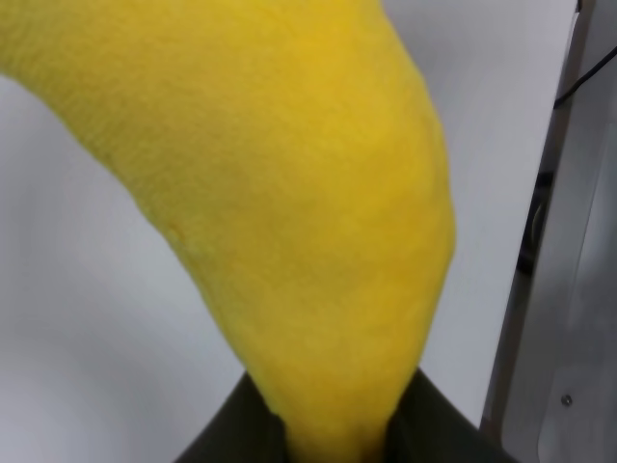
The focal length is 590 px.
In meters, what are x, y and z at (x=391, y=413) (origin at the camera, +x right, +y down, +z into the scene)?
(0.013, 0.028, 0.093)

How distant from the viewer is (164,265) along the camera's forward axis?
332 mm

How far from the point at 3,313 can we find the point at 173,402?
0.108 metres

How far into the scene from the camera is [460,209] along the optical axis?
32.8cm

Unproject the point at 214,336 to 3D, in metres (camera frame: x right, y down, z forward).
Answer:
(-0.055, 0.059, 0.334)

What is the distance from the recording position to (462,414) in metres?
0.084

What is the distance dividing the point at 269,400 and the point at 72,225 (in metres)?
0.277

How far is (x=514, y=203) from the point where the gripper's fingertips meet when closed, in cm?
23.9

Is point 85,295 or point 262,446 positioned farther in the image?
point 85,295

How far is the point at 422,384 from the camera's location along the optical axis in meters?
0.093

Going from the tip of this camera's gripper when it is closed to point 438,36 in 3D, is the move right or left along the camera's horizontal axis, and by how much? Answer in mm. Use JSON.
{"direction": "right", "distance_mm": 66}

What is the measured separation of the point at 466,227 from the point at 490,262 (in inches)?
0.95

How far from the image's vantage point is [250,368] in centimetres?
8.8

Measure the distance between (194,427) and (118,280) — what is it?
26.8 cm

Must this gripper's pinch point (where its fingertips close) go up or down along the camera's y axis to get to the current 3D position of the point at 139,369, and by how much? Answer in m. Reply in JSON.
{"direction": "down", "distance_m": 0.050}

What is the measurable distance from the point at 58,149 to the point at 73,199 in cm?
2.9

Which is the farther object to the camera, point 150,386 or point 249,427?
point 150,386

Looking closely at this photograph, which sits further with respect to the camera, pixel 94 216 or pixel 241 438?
pixel 94 216

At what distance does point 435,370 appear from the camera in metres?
0.096

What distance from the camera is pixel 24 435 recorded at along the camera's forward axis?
337 mm

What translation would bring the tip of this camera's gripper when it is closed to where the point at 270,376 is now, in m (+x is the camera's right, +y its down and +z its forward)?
(-0.010, -0.007, -0.035)

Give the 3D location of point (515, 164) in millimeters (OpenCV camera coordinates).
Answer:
(113, -38, 327)

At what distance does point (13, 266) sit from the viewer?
0.334m

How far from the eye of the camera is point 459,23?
32.4cm

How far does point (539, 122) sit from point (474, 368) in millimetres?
141
